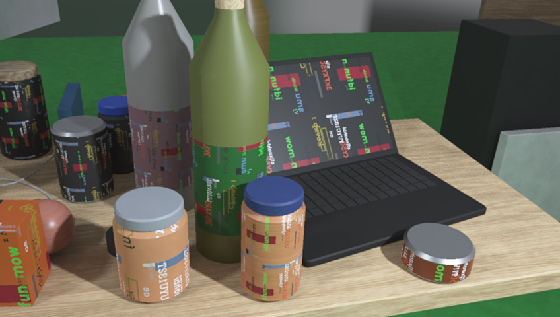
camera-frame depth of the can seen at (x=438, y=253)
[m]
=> 0.587m
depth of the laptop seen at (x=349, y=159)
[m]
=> 0.851m
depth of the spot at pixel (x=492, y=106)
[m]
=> 1.898m
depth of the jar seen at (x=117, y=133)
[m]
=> 0.769m
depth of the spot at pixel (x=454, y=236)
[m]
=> 0.620m
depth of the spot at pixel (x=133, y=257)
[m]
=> 0.513m
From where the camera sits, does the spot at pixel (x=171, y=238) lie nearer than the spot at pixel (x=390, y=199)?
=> yep
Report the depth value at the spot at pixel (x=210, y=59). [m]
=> 0.514m
